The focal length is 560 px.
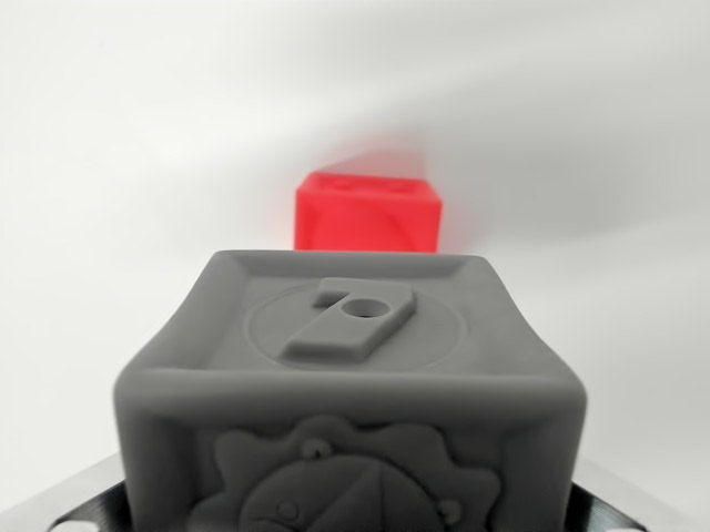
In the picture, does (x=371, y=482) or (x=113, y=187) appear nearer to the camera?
(x=371, y=482)

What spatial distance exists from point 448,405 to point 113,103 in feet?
0.742

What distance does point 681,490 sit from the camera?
0.298m

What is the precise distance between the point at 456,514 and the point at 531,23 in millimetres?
212

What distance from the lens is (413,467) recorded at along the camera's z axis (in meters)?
0.072

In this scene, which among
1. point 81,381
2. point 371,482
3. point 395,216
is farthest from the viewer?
point 81,381

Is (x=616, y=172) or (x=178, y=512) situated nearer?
(x=178, y=512)

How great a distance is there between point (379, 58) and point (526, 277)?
0.389ft

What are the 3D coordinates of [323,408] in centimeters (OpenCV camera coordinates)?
(-0.5, 1.7, 6.9)

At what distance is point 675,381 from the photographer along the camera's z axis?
279 millimetres

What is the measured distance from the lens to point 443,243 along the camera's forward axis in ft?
0.849

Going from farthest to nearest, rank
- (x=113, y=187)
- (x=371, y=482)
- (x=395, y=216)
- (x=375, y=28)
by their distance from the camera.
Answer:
(x=113, y=187) → (x=375, y=28) → (x=395, y=216) → (x=371, y=482)

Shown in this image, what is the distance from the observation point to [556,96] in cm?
23.9

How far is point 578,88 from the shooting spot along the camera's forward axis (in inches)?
9.39

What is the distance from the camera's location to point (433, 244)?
0.676 feet

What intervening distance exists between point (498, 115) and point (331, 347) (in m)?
0.192

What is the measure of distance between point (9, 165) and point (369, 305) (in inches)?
9.07

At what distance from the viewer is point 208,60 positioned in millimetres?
237

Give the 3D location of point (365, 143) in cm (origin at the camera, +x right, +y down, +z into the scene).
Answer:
(0.1, -5.4, 24.6)

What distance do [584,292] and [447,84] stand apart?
115 millimetres

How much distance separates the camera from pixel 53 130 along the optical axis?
0.805 ft

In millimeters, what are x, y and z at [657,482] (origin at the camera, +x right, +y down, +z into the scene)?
(154, 113, 296)

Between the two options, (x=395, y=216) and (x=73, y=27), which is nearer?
(x=395, y=216)
